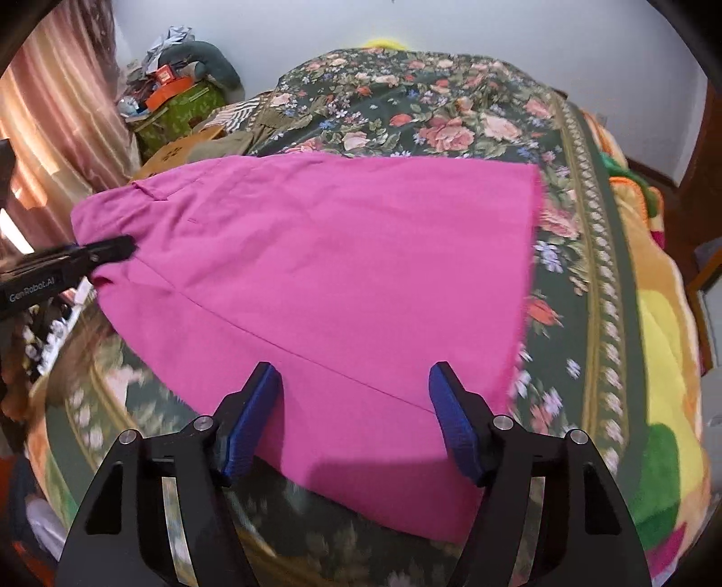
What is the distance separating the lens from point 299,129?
31.3 cm

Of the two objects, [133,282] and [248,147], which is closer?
[133,282]

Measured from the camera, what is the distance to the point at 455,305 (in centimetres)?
13.8

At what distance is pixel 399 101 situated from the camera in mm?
308

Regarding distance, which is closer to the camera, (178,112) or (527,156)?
(527,156)

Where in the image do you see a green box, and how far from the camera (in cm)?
(181, 104), 99.7 cm

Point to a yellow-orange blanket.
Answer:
(654, 316)

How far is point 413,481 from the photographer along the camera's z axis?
8.8cm

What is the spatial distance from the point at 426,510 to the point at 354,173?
232 millimetres

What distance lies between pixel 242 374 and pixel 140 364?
0.215 ft

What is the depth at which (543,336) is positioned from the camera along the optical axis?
0.425 ft

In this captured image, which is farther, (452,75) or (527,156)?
(452,75)

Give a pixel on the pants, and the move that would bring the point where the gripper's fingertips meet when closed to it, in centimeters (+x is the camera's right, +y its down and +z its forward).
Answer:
[339,271], offset (-0.9, -5.2, 2.8)

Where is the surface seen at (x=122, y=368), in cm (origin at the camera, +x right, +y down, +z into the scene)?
(-12.8, 3.8, 11.2)

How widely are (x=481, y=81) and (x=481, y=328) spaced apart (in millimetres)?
483

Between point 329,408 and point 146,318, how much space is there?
121 millimetres

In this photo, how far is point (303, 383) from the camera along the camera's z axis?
116mm

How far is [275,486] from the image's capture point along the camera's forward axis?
0.294ft

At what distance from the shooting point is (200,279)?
0.152 meters

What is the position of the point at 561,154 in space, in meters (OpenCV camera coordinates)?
(0.247, -0.172, 0.228)
